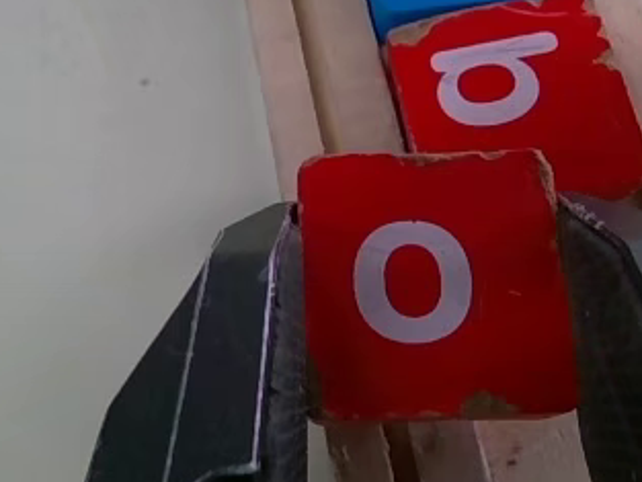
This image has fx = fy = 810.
Prompt: Is the spot at pixel (298, 128) out past 5 centimeters from the camera?
Response: Yes.

Prompt: The spot at pixel (238, 163) is less than 6.3 centimeters from camera, true?
Response: No.

Prompt: I'd like the distance from the camera to the spot at pixel (23, 247).
Response: 12.0 centimeters.

